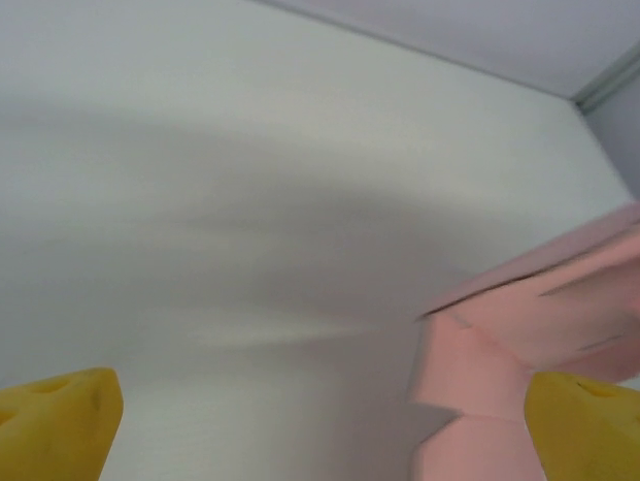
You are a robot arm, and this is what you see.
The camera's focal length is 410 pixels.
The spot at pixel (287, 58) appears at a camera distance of 16.7 inches.
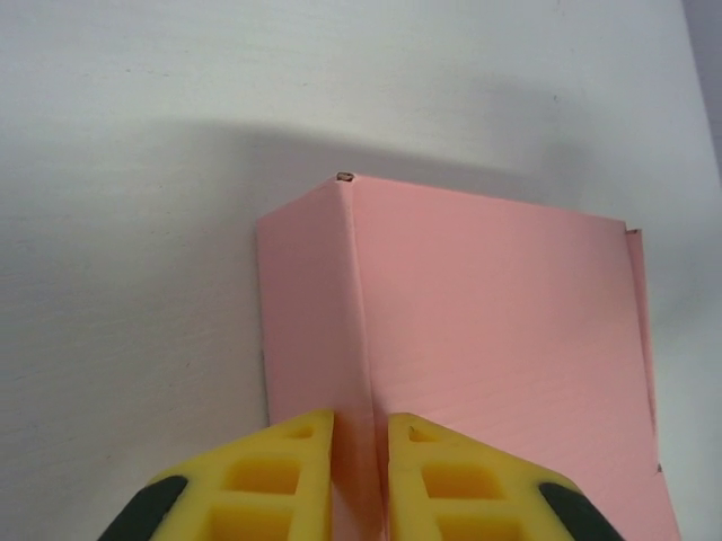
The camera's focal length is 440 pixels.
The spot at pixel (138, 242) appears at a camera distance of 4.0 inches.
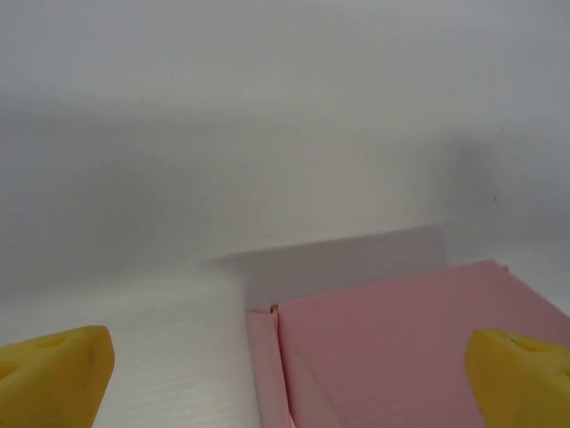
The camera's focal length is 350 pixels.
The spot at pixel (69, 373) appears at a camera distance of 3.1 inches.
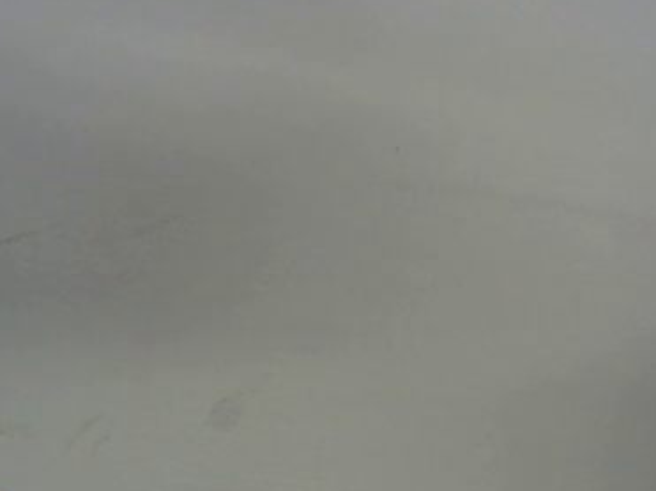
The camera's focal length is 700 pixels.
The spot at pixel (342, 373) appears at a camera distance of 10.7 inches.
